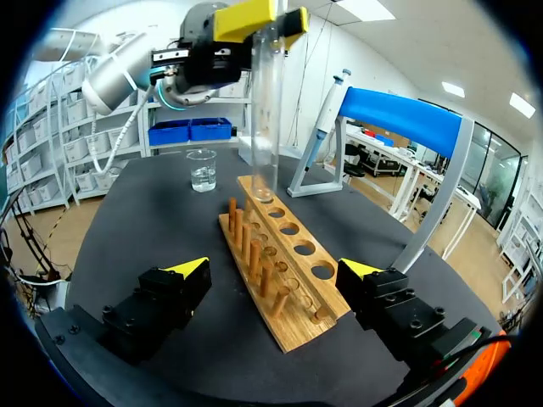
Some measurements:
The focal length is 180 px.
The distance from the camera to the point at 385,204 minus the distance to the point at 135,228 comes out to one hundred eighty-six centimetres.
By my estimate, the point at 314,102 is two hundred forty-nine centimetres from the camera.
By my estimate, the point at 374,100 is twenty-four centimetres from the camera.
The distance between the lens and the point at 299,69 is two hundred nine centimetres.
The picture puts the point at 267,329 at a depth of sixteen centimetres.
